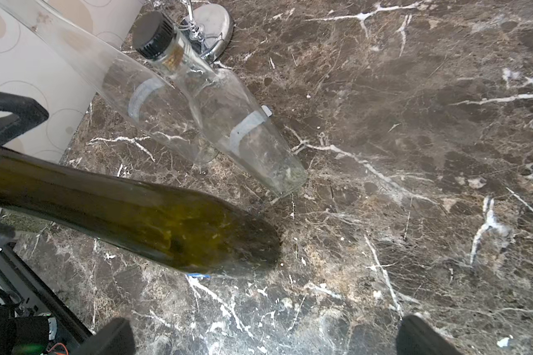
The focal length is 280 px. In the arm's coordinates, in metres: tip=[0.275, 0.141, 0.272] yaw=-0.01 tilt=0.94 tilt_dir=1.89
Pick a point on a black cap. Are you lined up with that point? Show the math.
Black cap: pixel (154, 35)
Spot straight below the gripper: (359, 310)
Error right in the image ~ -0.075 m
Error up in the image ~ 0.151 m
Image right, in the arm's axes = (cos(yaw), sin(yaw)) = (cos(-0.01), sin(-0.01)) = (1.000, -0.010)
Image up, in the arm's axes = (-sin(yaw), cos(yaw)) = (0.010, 1.000)
Move = error right * image right + error up * image up = -0.075 * (1.000, -0.010) + 0.151 * (0.010, 1.000) = (-0.073, 0.152) m
Target = tip + move = (0.275, 0.141) + (-0.073, 0.152) = (0.202, 0.293) m
Distance to move = sqrt((-0.073)**2 + 0.152**2) = 0.169 m
Lined up (within 0.02 m)? 0.169 >= 0.02, so no
